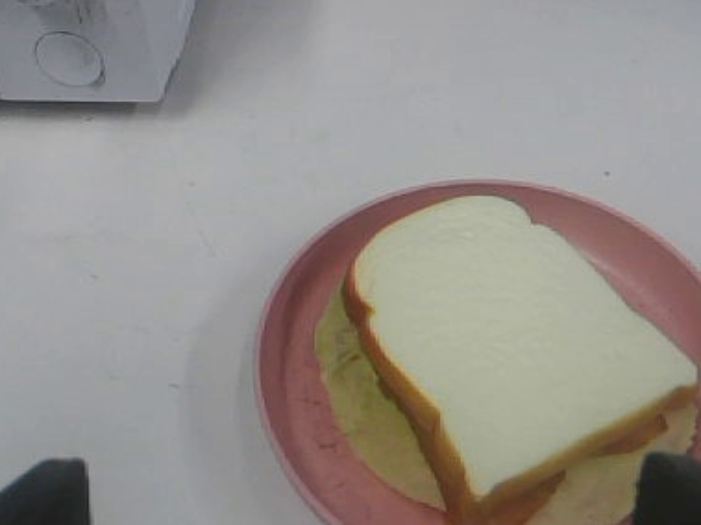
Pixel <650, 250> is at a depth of 43.4 centimetres.
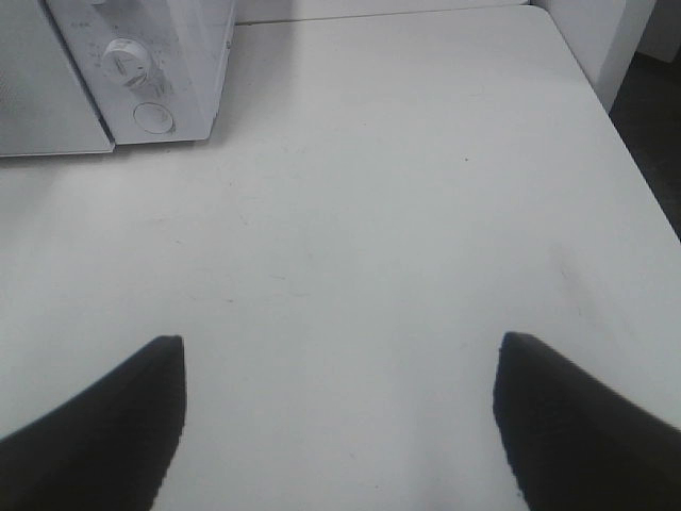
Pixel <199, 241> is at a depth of 46.0 centimetres.
